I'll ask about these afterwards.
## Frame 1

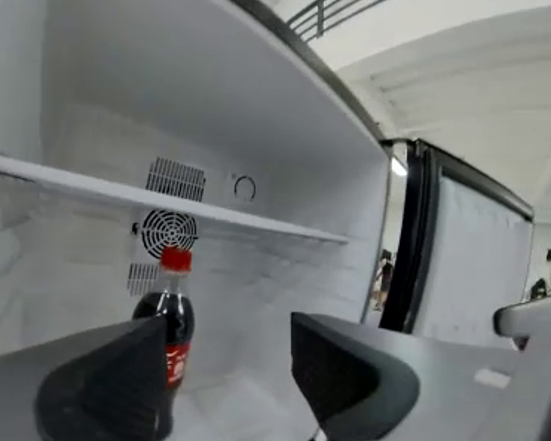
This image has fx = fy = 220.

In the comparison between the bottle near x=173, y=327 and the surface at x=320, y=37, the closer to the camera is the bottle near x=173, y=327.
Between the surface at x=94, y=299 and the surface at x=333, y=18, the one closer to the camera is the surface at x=94, y=299.
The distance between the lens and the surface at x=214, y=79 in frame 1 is 6.3 inches.
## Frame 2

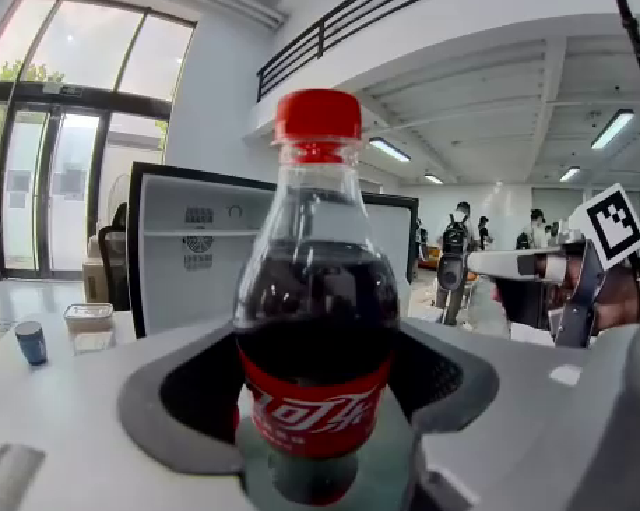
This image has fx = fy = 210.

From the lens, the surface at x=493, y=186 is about 177.9 inches away.
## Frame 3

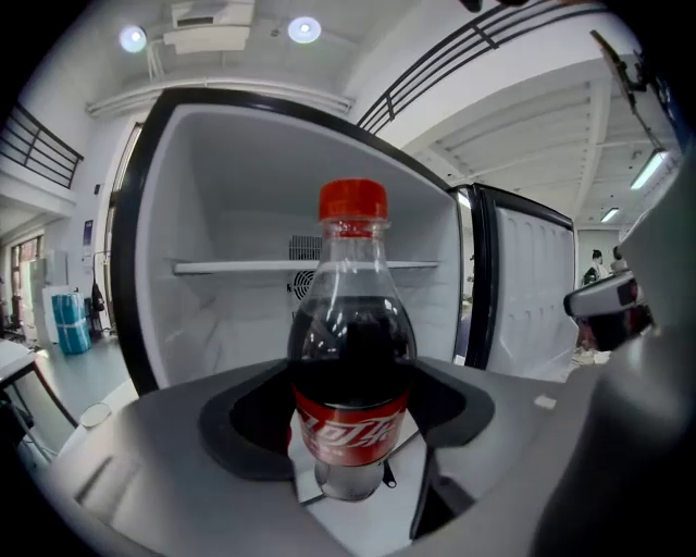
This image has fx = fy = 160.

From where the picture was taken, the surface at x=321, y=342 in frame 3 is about 3.2 inches away.
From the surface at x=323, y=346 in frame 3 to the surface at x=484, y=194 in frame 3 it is 12.9 inches.
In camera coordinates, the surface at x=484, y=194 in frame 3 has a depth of 8.4 inches.
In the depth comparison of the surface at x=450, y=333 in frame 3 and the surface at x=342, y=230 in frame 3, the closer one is the surface at x=342, y=230 in frame 3.
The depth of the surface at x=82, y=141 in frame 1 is 7.6 inches.
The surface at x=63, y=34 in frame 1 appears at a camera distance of 2.9 inches.
